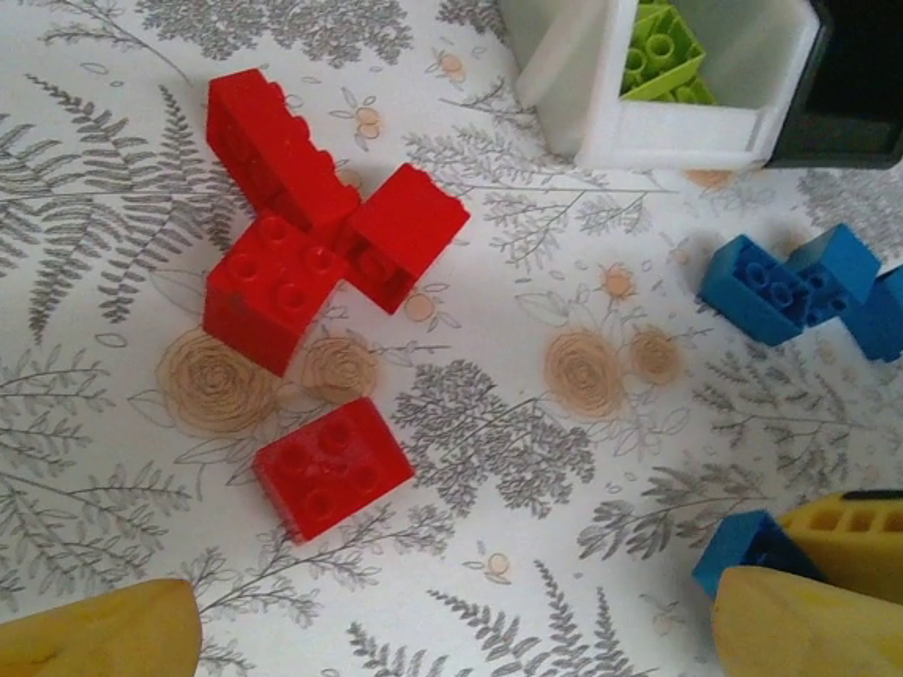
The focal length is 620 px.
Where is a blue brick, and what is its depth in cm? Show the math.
Position in the image: (756, 292)
Edges: (712, 259), (802, 328)
Span in the image = sqrt((802 - 712)^2 + (328 - 259)^2) = 113 px
True span ≈ 5.5 cm
Depth = focal length * true span / span in the image = 620 * 5.5 / 113 = 30.2 cm
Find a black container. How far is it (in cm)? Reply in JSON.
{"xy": [875, 62], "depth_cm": 36.5}
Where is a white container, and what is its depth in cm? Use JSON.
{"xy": [570, 43], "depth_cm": 26.6}
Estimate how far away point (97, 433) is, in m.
0.188
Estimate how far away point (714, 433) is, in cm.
28.2
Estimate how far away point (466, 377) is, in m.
0.243
